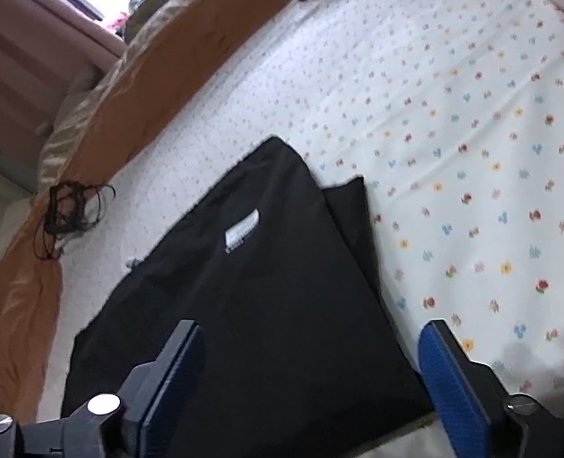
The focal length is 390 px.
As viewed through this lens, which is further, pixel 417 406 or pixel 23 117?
pixel 23 117

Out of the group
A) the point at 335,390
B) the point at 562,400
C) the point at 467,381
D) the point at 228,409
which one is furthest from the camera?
the point at 228,409

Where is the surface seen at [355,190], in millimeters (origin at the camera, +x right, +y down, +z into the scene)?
(56, -29, 291)

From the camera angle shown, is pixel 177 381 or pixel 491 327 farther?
pixel 491 327

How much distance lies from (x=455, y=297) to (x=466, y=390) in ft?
0.450

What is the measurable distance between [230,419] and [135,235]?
46.9 centimetres

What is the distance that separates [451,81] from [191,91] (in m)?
0.698

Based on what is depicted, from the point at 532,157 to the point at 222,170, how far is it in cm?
39.4

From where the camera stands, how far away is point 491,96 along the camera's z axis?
0.816 ft

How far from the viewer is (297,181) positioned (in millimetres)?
335

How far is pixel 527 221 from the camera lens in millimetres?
188

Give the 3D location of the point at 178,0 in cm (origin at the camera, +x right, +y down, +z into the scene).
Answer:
(-27.8, -58.7, 86.0)

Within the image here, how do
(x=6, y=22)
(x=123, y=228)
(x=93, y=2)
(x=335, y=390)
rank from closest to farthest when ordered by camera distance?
(x=335, y=390)
(x=123, y=228)
(x=6, y=22)
(x=93, y=2)

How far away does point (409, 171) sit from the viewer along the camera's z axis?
274 mm

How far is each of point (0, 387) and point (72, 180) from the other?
0.641 metres

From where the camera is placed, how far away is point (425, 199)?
0.824 feet

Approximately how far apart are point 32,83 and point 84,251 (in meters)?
1.112

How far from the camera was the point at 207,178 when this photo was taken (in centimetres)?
53.8

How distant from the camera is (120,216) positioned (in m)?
0.775

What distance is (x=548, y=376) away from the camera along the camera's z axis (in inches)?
5.74

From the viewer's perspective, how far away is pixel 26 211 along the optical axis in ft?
4.709

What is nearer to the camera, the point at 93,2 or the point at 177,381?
the point at 177,381

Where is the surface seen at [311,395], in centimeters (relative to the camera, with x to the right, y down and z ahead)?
(1.7, 9.9, 21.7)
